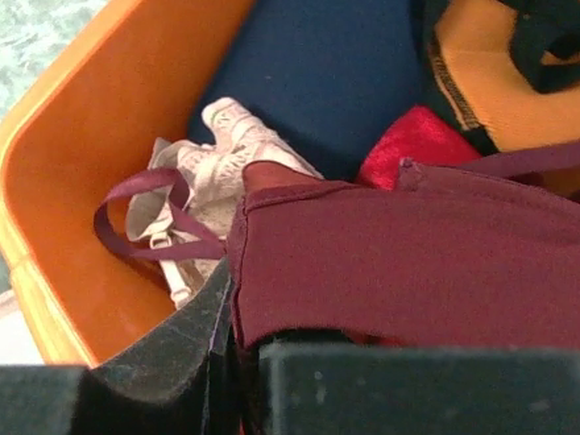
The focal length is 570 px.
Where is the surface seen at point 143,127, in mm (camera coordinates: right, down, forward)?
(-88, -54, 340)

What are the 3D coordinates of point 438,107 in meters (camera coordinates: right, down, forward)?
(0.072, -0.054, 0.277)

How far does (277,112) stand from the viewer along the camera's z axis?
0.997 feet

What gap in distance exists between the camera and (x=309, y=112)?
0.296 m

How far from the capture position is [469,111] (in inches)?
10.55

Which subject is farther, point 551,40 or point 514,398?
point 551,40

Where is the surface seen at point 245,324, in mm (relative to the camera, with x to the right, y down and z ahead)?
(-7, 18, 97)

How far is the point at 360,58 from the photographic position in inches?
11.45

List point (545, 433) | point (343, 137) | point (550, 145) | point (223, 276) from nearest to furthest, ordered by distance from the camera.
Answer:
point (545, 433) < point (223, 276) < point (550, 145) < point (343, 137)

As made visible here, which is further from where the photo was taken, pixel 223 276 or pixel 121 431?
pixel 223 276

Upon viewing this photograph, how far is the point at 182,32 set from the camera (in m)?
0.309

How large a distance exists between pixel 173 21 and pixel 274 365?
0.295 m

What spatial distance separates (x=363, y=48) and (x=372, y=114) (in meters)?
0.035

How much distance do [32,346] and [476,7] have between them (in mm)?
332

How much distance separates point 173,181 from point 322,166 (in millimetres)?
83

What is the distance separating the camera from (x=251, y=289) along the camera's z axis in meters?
0.116

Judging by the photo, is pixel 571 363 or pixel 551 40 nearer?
pixel 571 363

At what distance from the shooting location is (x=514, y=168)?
0.247 metres

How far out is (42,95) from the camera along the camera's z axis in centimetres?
29.1

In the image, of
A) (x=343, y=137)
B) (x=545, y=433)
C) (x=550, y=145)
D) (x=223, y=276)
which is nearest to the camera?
(x=545, y=433)

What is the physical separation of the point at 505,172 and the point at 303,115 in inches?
4.14

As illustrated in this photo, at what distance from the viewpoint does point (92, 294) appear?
0.964ft

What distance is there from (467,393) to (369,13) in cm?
28.7
